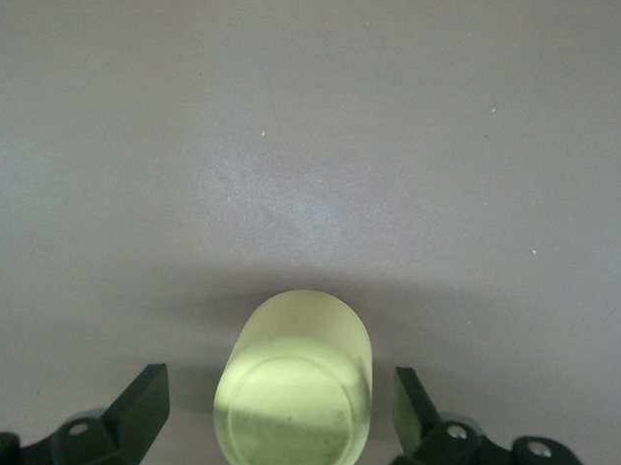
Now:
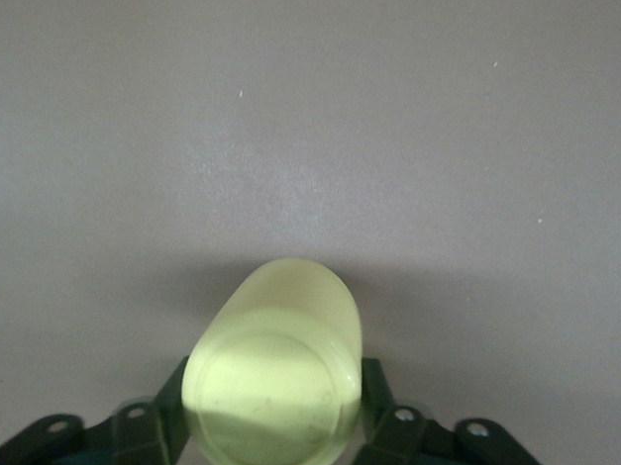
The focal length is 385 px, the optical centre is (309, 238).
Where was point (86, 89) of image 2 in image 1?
[123, 127]
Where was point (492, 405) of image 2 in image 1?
[491, 421]
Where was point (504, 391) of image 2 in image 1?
[502, 408]
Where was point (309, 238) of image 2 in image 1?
[324, 266]
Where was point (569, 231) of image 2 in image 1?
[560, 261]
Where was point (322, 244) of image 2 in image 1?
[335, 271]
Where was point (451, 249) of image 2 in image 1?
[453, 277]
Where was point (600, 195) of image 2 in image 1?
[589, 229]
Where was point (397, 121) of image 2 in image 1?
[405, 160]
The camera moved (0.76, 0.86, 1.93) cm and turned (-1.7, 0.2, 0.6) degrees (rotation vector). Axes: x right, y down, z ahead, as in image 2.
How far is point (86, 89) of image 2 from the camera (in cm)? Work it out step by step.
Match in image 1: (123, 127)
Lens distortion: small
With the camera's turn undone = (123, 127) rotated by (1.7, -0.2, -0.6) degrees = (118, 116)
Parallax in x = 118 - 86 = 32 px
Pixels from centre = 118 - 309 = -191 px
Depth = (focal length * move right - pixels from centre * move ahead) / parallax = (385 * 0.76 - (-191) * 1.93) / 32 = (292.6 - (-368.63)) / 32 = 661.23 / 32 = 20.7 cm
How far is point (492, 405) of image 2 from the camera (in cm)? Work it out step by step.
Match in image 1: (491, 421)
Lens distortion: small
With the camera's turn undone = (491, 421) rotated by (1.7, -0.2, -0.6) degrees = (489, 405)
Parallax in x = 489 - 492 = -3 px, too small to triangulate
Estimated depth ~ 19.1 cm
